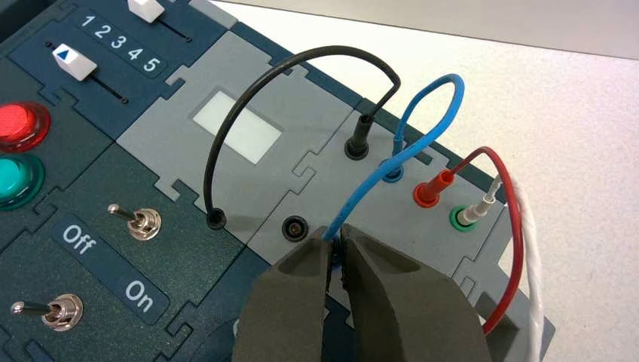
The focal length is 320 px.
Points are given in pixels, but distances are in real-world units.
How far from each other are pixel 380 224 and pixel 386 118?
0.063 metres

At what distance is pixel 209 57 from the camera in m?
0.201

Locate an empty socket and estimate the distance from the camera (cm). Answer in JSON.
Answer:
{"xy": [293, 226], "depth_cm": 16.8}

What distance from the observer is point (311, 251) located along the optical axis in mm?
105

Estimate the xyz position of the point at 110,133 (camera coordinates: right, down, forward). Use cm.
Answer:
(-12.0, -2.7, 18.4)

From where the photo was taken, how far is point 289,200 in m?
0.173

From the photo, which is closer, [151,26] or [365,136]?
[365,136]

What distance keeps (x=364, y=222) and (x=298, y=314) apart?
10.3cm

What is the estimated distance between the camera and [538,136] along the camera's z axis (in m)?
0.281

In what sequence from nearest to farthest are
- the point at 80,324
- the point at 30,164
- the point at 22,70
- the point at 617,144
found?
the point at 80,324 < the point at 30,164 < the point at 22,70 < the point at 617,144

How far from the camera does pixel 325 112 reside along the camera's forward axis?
189 mm

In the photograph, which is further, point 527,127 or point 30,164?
point 527,127

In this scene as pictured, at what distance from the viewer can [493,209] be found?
172 millimetres

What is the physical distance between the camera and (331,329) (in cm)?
15.3

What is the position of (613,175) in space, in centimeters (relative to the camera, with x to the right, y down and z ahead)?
(25.1, -0.4, 26.9)

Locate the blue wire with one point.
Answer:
(445, 121)

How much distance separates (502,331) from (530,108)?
0.217m

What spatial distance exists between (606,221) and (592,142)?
0.071 metres

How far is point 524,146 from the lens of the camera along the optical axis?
0.277 meters
